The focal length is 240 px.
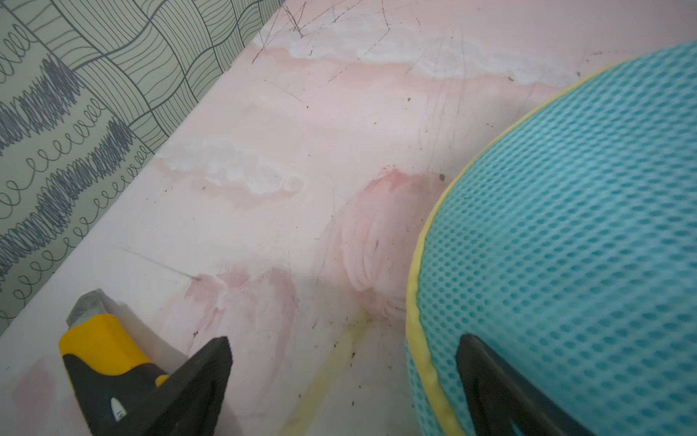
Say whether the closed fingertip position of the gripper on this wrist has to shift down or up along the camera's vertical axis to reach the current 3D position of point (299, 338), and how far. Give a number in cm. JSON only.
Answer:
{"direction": "down", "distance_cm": 2.0}

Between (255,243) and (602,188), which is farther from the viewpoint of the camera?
(255,243)

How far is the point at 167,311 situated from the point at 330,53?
10.86 inches

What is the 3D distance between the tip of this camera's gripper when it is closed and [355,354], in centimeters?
5.1

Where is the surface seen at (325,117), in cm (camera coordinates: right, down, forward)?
(-1.7, -8.3, 23.0)

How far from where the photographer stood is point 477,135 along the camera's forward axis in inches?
7.93

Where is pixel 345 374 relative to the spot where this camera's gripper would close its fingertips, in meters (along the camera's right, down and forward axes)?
(0.001, 0.033, 0.040)

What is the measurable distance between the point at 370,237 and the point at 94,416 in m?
0.170

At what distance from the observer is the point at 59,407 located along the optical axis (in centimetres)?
14.3

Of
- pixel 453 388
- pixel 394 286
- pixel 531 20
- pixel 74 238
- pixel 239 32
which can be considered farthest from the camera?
pixel 239 32

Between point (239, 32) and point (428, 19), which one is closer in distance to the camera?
point (428, 19)

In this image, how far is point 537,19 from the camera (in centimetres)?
26.6

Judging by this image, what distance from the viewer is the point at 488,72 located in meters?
0.235

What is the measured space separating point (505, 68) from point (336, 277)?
24.5 cm

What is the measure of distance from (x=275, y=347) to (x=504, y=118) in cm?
23.8

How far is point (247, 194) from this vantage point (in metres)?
0.199

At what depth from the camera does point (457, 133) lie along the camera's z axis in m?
0.205

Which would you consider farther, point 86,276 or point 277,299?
point 86,276

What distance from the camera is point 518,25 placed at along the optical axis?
0.265 meters

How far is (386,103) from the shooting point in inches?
9.07

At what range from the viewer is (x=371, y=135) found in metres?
0.214

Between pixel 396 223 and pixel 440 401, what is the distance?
0.101 meters

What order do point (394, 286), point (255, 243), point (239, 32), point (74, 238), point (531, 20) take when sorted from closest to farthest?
point (394, 286), point (255, 243), point (74, 238), point (531, 20), point (239, 32)

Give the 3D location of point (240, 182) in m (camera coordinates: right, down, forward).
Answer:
(-0.086, -0.023, 0.205)

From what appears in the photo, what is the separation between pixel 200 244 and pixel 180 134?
0.404 ft

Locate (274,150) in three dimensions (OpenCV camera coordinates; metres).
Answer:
(-0.062, -0.051, 0.218)

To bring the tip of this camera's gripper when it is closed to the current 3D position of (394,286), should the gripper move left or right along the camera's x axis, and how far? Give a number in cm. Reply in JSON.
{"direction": "right", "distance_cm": 3.1}
